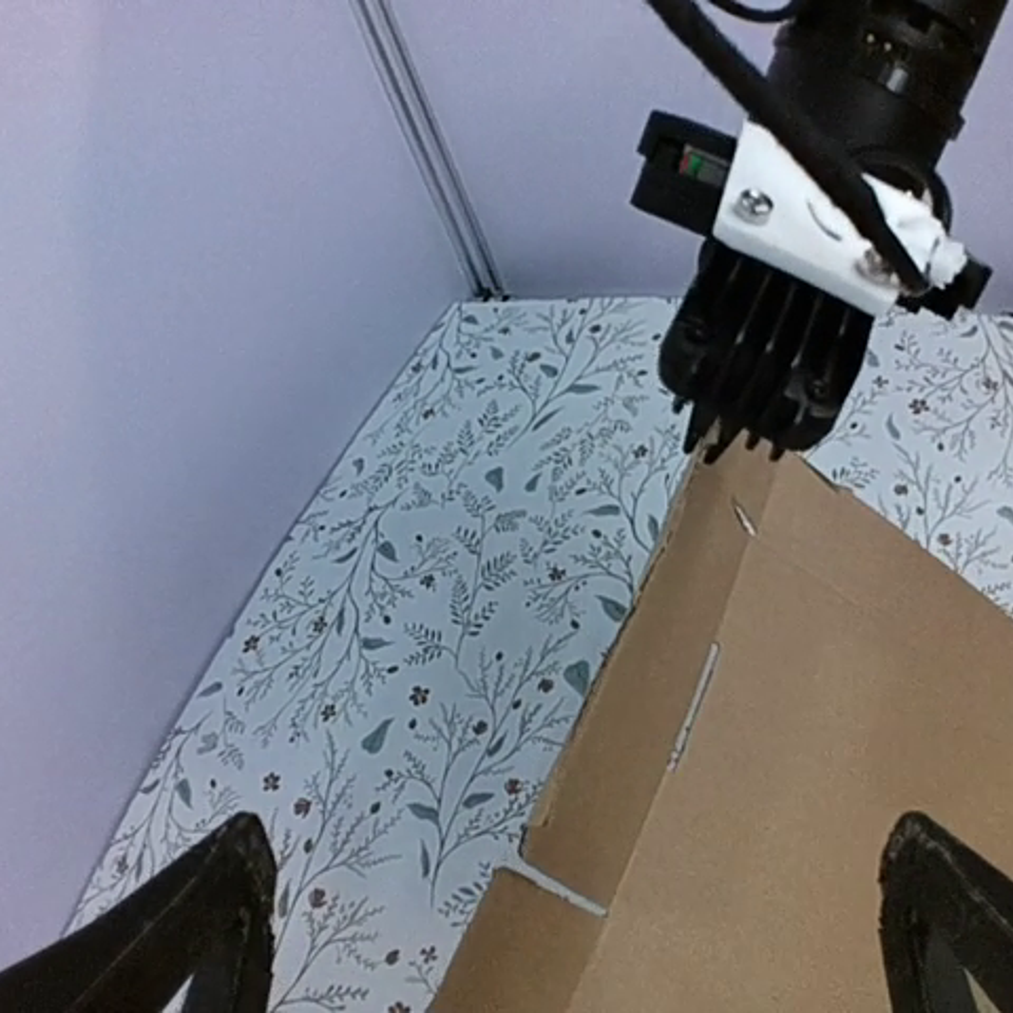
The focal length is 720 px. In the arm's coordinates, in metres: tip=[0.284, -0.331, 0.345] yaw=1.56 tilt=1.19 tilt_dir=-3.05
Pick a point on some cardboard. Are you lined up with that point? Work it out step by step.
Cardboard: pixel (809, 684)
Where the gripper would land if lowered straight down: (701, 968)
Gap right in the image ≈ 0.057 m
Gap up in the image ≈ 0.119 m
Image right, in the arm's axes = (cos(yaw), sin(yaw)) = (cos(1.56), sin(1.56)) = (0.011, 1.000)
Image up, in the arm's axes = (-sin(yaw), cos(yaw)) = (-1.000, 0.011)
Move = gap right × image right + gap up × image up = 0.057 × (0.011, 1.000) + 0.119 × (-1.000, 0.011) = (-0.118, 0.058) m
New position = tip + move = (0.284, -0.331) + (-0.118, 0.058) = (0.166, -0.273) m
Length of the move = √((-0.118)² + 0.058²) = 0.131 m
Lined up (within 0.02 m)? 0.131 ≥ 0.02, so no
